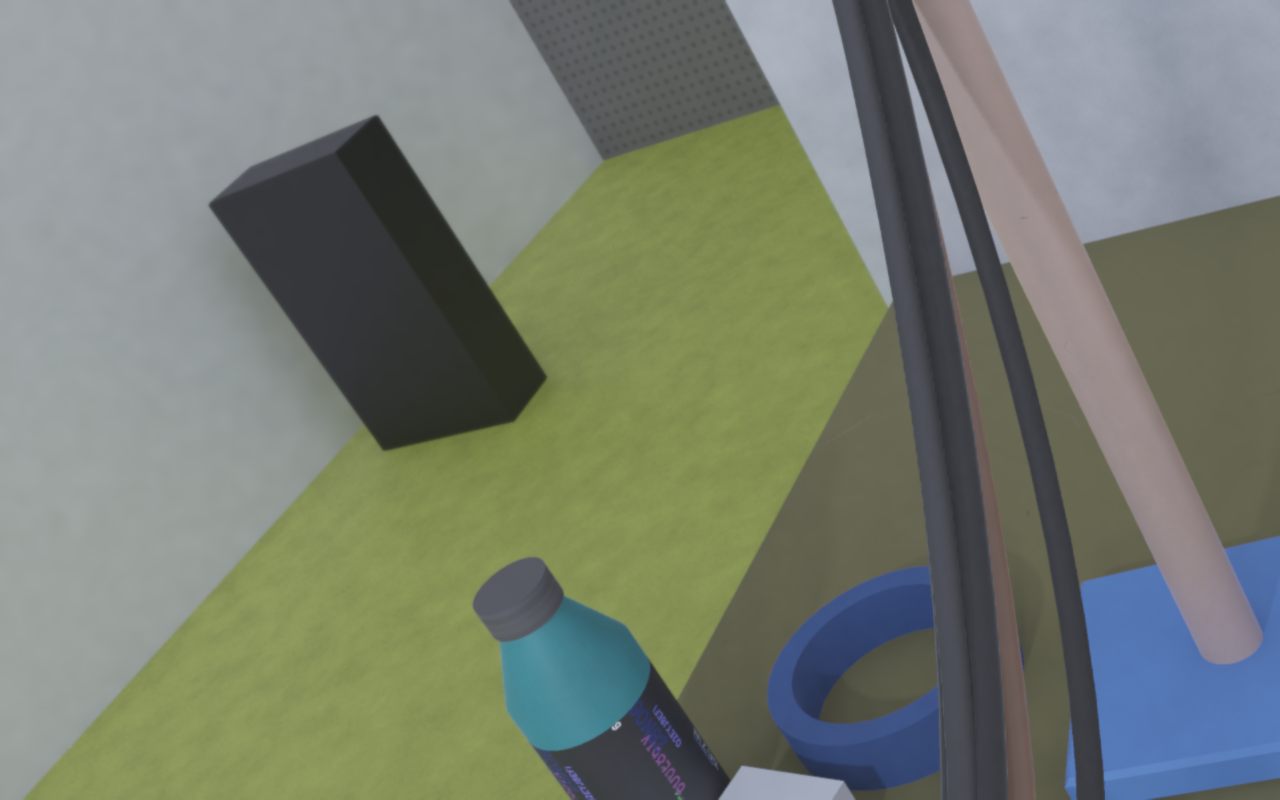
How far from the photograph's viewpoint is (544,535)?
2.600 meters

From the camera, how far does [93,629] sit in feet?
9.615

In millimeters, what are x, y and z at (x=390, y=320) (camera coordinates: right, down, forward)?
(-461, -147, 3012)

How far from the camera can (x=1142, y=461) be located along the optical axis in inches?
19.98

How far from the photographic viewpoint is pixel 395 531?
2913mm

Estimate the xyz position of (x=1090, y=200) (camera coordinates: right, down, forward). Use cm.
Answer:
(23.6, -10.4, 85.3)

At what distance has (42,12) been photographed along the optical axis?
302.3cm

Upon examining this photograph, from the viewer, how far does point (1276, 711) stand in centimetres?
51.6

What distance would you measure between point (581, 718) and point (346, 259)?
2471 mm

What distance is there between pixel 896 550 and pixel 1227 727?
0.220 metres

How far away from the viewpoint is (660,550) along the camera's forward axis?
2370mm

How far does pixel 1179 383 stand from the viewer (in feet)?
2.357

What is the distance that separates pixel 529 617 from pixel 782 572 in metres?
0.218

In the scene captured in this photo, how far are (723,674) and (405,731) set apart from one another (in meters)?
1.683

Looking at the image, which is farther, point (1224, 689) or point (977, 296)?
point (977, 296)

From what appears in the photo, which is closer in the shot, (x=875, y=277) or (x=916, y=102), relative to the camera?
(x=916, y=102)

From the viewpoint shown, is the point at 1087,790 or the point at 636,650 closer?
the point at 1087,790
